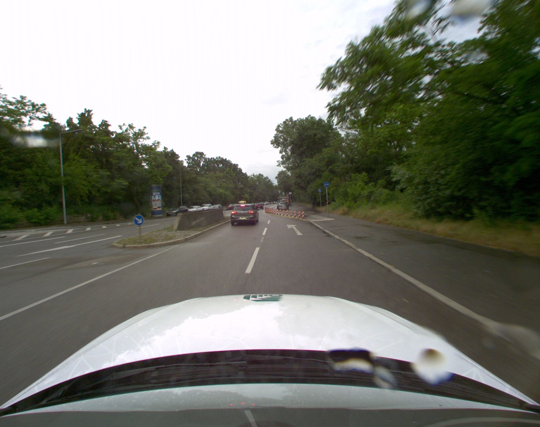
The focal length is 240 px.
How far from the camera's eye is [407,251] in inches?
277

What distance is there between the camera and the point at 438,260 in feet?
19.6

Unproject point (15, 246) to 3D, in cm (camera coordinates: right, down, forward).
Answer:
(-1063, 135, 964)

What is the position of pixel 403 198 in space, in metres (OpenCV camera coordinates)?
(7.01, -0.77, 12.99)

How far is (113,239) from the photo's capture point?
1117 cm

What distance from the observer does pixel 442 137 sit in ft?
23.2

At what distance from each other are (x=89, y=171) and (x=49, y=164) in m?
3.04

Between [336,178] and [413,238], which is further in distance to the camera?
[336,178]

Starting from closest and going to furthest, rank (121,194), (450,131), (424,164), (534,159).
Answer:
(534,159) → (450,131) → (424,164) → (121,194)

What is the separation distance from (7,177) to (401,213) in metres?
28.6

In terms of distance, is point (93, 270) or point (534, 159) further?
point (534, 159)

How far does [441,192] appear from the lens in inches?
388

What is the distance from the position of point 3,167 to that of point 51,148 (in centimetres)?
549

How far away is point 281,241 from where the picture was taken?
9.83m

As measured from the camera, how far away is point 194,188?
169ft

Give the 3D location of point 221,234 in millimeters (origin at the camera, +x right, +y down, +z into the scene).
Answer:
(-2408, 1023, 11871)

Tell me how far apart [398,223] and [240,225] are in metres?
9.43

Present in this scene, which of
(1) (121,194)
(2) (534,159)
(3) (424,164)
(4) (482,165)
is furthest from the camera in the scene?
(1) (121,194)

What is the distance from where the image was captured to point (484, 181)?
8.61 m

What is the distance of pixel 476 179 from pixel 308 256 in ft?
20.0

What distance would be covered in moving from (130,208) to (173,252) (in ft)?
96.5

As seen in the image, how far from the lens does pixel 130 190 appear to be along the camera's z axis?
30.2 meters

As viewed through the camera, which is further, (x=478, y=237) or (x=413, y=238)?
(x=413, y=238)
